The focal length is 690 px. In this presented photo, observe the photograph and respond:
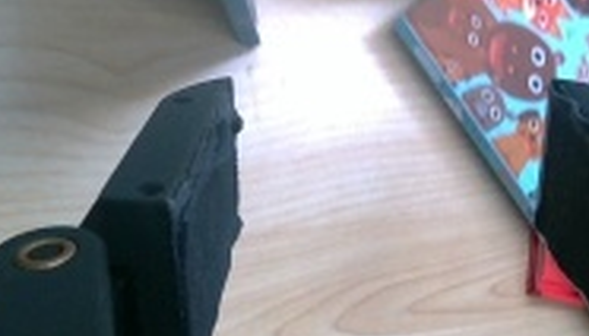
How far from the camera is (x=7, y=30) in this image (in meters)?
0.271

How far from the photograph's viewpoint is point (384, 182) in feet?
1.079

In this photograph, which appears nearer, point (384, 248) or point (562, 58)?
point (384, 248)

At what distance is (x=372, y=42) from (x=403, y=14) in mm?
23

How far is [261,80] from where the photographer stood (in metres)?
0.311

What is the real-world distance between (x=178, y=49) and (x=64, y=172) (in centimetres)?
7.1

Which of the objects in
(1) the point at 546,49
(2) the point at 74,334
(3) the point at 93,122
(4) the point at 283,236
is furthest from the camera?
(1) the point at 546,49

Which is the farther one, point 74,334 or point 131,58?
point 131,58

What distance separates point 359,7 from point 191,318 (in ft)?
0.914

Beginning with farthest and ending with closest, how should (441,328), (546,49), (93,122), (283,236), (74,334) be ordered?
(546,49)
(441,328)
(283,236)
(93,122)
(74,334)

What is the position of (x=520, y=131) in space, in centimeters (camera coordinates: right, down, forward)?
(11.4, -1.8, 34.2)

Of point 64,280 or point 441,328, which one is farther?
point 441,328

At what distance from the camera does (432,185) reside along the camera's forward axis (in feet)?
1.115

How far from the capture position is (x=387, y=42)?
0.342 metres

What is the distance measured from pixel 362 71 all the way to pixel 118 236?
0.268 meters

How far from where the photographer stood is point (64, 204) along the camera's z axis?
0.887ft

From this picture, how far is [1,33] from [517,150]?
9.44 inches

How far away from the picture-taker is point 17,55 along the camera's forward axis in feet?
0.889

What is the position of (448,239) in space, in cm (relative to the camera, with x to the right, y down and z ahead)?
(7.6, 3.5, 33.9)

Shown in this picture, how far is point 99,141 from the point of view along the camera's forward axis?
279mm

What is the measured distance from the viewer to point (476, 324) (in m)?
0.338

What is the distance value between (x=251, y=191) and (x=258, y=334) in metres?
0.060

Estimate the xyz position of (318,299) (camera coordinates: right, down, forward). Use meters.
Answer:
(0.011, 0.057, 0.307)
